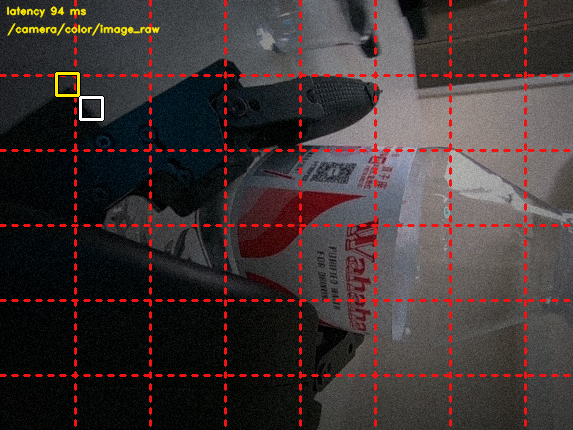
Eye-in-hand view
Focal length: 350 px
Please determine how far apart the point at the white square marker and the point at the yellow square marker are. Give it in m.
0.016 m.
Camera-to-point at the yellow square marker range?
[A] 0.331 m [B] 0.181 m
B
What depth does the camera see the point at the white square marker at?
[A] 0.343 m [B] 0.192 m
B
